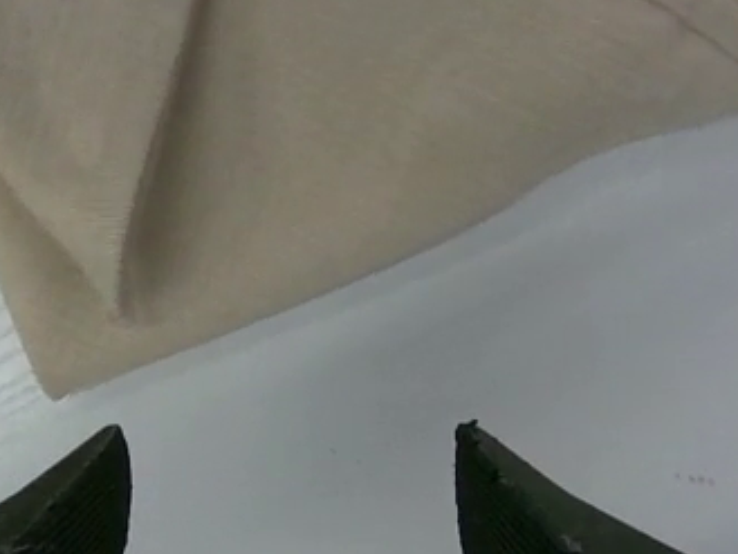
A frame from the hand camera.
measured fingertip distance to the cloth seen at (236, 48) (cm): 11.4
